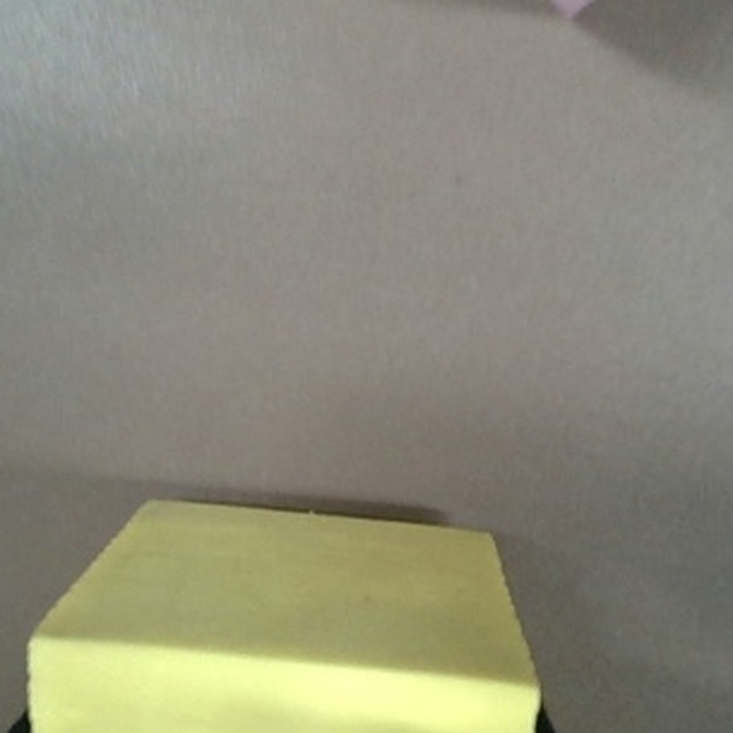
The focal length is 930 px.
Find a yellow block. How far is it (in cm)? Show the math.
Position in the image: (282, 702)
Edges: (32, 717), (534, 717)
Size in the image = 534 - 32 = 502 px
Real size: about 6.2 cm
Depth = focal length * real size / size in the image = 930 * 6.2 / 502 = 11.5 cm
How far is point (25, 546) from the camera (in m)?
0.188
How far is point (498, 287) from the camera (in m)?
0.178
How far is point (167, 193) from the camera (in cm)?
17.8
